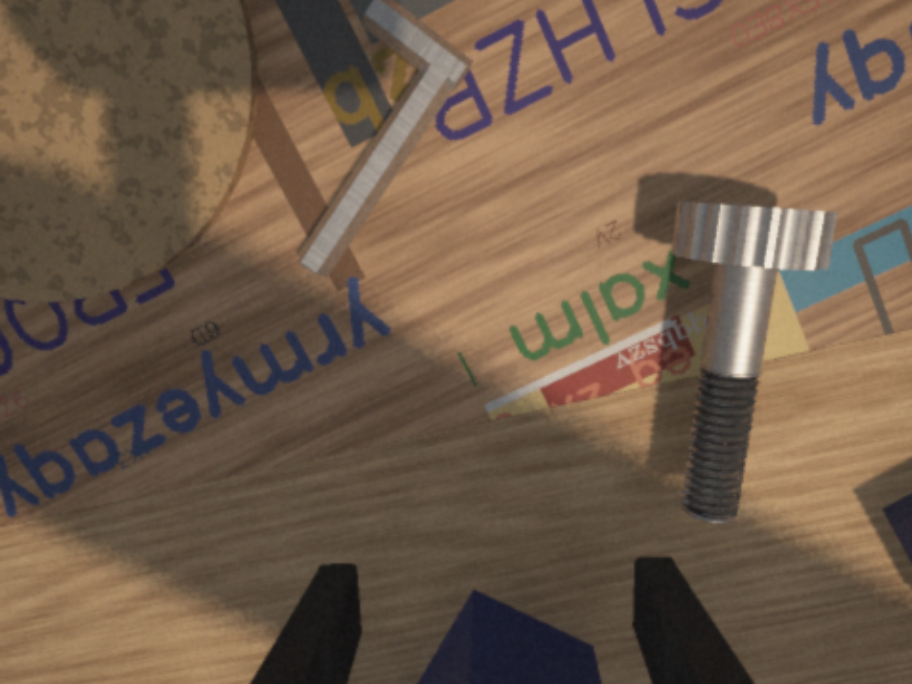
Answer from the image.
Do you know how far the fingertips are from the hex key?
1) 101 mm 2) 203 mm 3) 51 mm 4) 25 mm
1
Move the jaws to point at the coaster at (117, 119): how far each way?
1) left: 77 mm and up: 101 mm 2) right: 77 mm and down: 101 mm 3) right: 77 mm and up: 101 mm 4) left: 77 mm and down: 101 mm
1
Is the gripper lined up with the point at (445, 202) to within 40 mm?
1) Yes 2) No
2
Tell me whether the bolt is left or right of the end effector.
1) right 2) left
1
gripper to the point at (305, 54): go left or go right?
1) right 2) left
2
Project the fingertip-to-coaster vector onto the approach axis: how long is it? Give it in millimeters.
12 mm.
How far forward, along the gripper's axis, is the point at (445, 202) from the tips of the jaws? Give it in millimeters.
15 mm.
